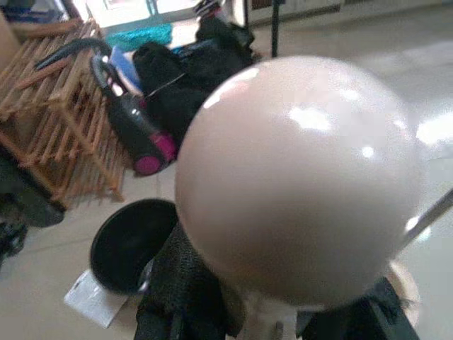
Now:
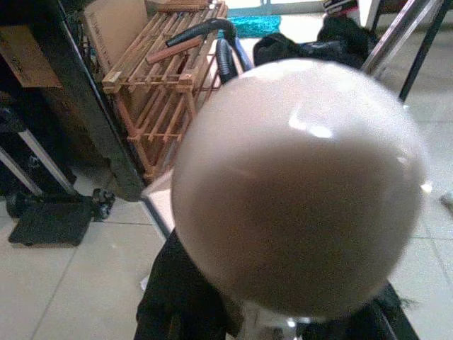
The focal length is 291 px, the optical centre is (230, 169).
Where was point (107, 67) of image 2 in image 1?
out of view
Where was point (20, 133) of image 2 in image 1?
out of view
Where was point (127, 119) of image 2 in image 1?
[8, 147]
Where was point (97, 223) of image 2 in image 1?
[11, 257]
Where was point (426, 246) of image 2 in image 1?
hidden
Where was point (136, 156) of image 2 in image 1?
[36, 181]
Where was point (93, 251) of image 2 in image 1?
[10, 285]
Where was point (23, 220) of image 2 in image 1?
out of view
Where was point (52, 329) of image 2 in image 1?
out of view
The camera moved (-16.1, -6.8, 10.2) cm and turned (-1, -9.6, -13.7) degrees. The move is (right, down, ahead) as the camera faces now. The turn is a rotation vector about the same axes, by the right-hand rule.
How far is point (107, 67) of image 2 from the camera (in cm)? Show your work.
Same point in image 1: out of view, so can't triangulate
Estimated depth ≈ 78.5 cm
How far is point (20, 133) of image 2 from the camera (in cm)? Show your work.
Same point in image 1: out of view, so can't triangulate
Estimated depth ≈ 76.2 cm
